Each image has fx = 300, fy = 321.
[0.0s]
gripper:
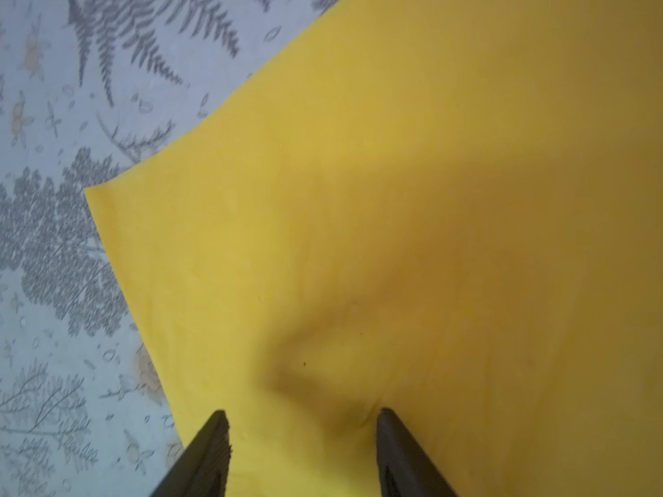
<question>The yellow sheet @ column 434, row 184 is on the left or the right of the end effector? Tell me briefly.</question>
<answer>I'm going with right.</answer>
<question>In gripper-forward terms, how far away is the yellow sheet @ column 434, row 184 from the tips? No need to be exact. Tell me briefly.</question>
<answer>I'd say 3 cm.</answer>
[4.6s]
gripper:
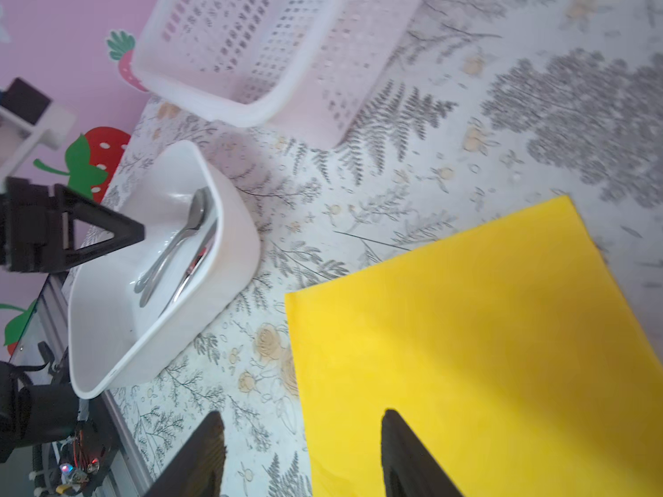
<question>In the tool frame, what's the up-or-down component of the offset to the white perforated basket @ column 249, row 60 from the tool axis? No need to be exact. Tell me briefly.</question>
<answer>13 cm up.</answer>
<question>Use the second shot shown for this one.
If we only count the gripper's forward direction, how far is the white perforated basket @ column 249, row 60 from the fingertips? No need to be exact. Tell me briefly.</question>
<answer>That'd be 37 cm.</answer>
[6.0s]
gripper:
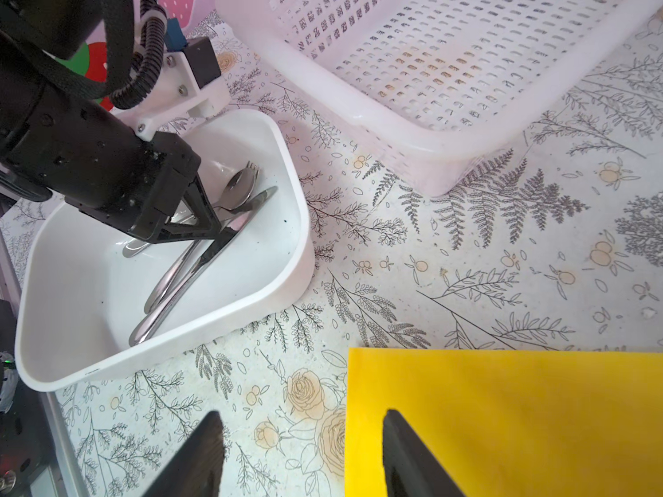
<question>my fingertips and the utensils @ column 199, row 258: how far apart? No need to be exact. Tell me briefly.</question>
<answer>Estimated at 22 cm.</answer>
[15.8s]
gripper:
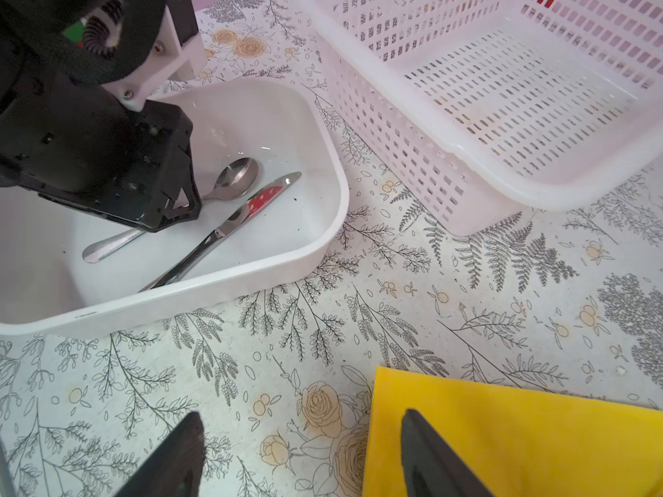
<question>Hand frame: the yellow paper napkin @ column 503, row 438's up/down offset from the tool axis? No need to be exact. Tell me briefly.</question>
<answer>Looks like 10 cm down.</answer>
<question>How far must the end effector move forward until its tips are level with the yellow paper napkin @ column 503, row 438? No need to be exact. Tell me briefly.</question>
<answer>About 6 cm, forward only.</answer>
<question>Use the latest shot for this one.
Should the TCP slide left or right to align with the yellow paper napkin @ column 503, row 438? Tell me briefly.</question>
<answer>Right for the yellow paper napkin @ column 503, row 438.</answer>
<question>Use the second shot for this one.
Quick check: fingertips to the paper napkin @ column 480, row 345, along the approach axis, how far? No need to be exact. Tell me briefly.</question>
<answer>7 cm from the fingertips.</answer>
